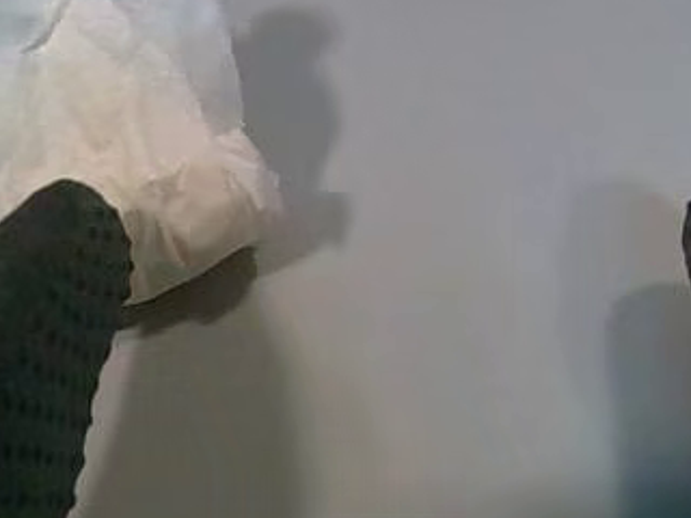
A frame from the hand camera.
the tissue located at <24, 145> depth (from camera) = 4 in
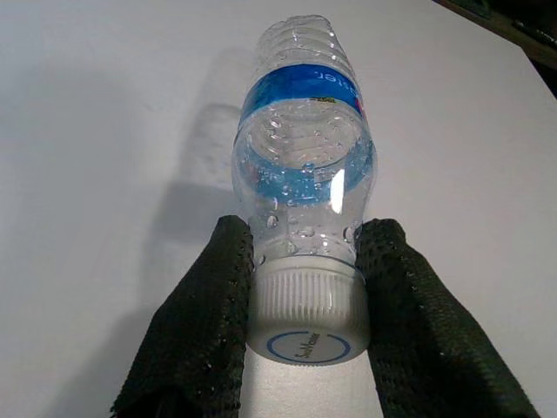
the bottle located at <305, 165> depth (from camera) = 4 in
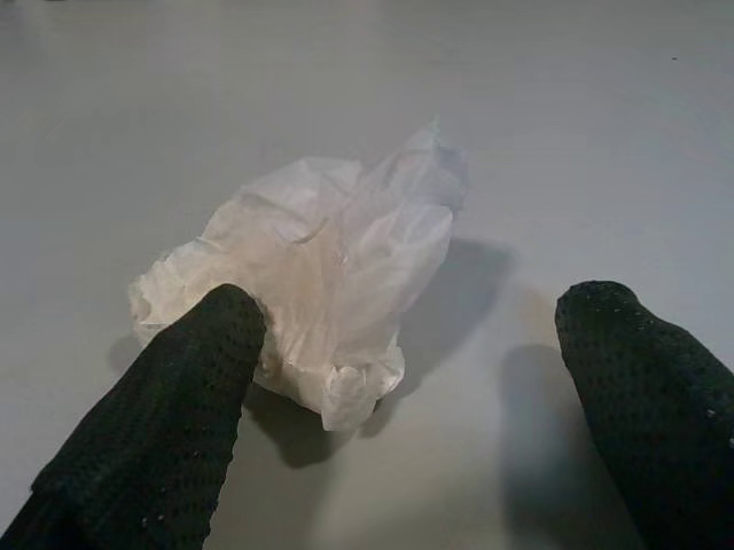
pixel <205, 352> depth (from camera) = 3 in
